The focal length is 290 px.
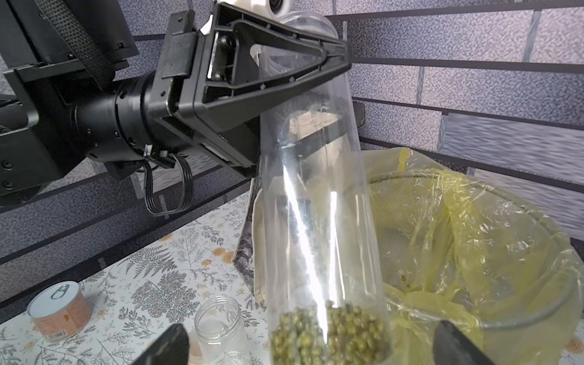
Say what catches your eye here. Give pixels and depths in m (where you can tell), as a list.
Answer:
- tall jar [318,224]
- tin can [60,310]: 0.541 m
- bucket [536,220]: 0.306 m
- mung beans [328,338]

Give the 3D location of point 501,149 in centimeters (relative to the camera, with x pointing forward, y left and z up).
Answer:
(53.5, -39.9, 5.8)

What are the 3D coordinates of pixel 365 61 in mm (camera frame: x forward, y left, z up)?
(658, -172, 261)

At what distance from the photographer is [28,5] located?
0.169 meters

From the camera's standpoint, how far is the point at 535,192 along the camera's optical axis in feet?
1.716

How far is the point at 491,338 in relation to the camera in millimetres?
211

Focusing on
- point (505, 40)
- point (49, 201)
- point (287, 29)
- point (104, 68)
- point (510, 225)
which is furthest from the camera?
point (49, 201)

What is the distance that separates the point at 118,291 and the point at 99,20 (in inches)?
24.13

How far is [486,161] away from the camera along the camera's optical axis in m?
0.560

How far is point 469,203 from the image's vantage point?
1.215ft

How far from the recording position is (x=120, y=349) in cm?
53.4

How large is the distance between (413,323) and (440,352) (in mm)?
158

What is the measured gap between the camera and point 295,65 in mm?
174

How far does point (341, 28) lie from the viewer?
669 mm

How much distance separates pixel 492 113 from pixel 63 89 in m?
0.621

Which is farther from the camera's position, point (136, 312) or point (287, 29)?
point (136, 312)

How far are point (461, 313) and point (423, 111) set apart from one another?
480mm

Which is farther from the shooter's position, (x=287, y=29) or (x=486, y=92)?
(x=486, y=92)
